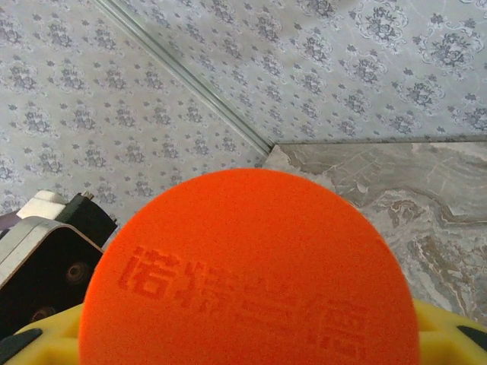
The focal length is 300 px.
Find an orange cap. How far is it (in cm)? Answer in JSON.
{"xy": [247, 266], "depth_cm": 5.2}
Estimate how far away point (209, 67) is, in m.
0.693
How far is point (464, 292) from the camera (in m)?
0.352
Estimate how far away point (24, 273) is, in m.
0.097
